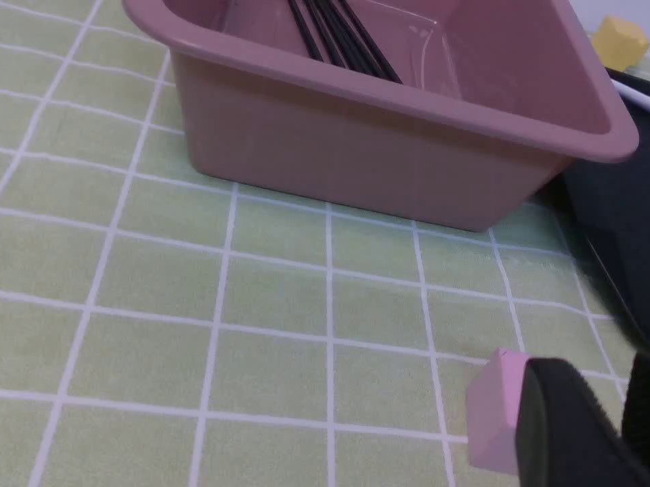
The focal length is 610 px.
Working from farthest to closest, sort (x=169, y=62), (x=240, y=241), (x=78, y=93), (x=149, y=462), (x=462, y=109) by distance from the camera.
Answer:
1. (x=169, y=62)
2. (x=78, y=93)
3. (x=240, y=241)
4. (x=462, y=109)
5. (x=149, y=462)

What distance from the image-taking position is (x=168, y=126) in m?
0.354

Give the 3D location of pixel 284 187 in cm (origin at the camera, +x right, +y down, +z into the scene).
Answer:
(-2.2, -3.1, 33.3)

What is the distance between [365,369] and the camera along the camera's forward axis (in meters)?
0.280

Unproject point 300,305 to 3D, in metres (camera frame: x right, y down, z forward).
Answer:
(-0.012, 0.030, 0.295)

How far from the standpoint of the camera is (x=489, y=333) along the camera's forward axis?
1.028 ft

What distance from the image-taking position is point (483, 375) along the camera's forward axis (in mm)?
273

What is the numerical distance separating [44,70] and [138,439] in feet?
0.745

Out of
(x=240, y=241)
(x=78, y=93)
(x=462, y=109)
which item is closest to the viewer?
(x=462, y=109)

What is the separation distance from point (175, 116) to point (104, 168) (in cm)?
6.0

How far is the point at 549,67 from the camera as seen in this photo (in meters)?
0.359

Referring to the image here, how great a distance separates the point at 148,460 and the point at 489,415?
0.447 feet

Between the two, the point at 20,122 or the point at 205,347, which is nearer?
the point at 205,347

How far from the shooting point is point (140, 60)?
387 millimetres

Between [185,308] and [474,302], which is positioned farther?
[474,302]

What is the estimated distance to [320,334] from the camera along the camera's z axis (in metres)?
0.287

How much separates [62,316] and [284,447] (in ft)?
0.349

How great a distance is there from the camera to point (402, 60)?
1.543ft

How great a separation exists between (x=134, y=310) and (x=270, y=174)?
10.0 cm

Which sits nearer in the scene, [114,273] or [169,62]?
[114,273]

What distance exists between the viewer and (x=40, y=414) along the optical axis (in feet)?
0.760

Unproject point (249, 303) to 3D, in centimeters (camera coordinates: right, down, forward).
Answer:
(-3.5, 2.8, 28.8)
